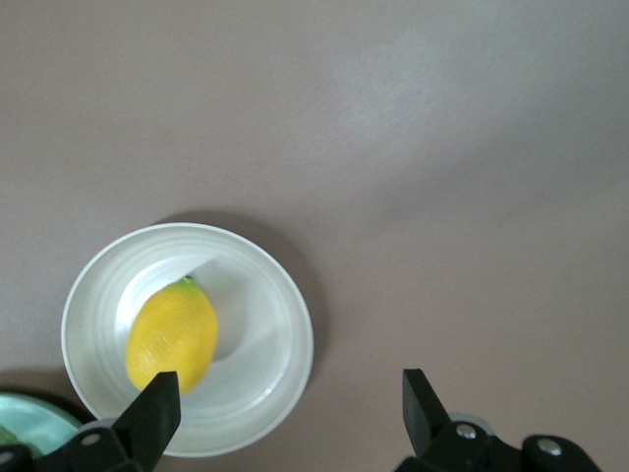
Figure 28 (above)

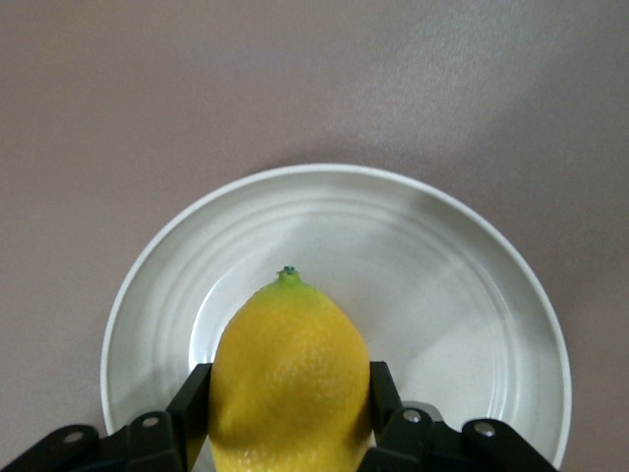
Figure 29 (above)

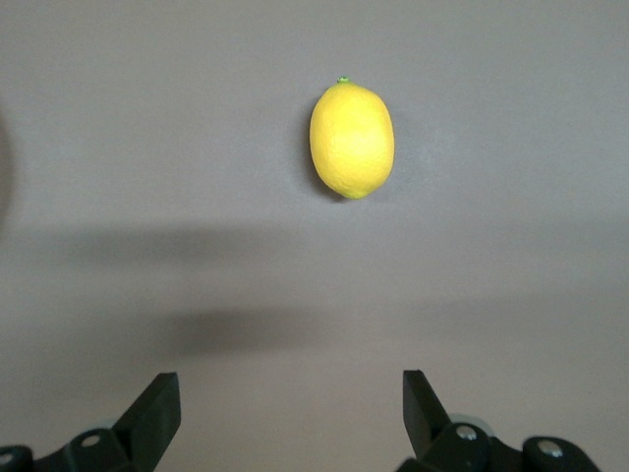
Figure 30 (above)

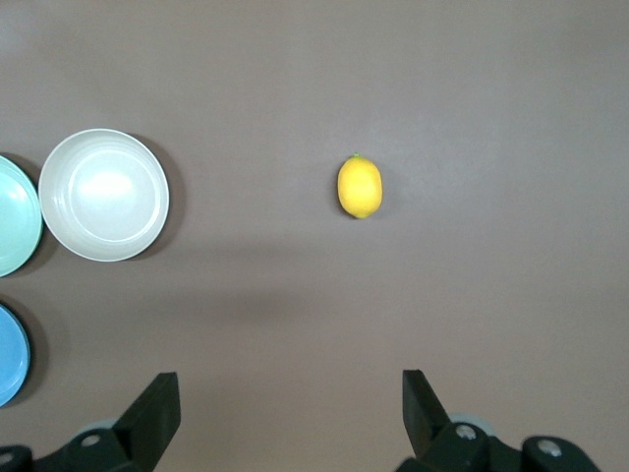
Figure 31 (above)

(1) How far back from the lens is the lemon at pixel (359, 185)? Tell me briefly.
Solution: Roughly 0.51m from the viewpoint.
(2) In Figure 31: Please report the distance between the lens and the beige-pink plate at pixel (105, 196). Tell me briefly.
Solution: 0.57m from the camera.
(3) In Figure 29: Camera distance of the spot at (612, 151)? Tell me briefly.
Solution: I'd say 0.16m.
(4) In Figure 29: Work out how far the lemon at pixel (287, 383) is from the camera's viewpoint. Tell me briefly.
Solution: About 0.12m.
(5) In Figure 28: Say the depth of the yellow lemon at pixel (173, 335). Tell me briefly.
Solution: Depth: 0.28m.
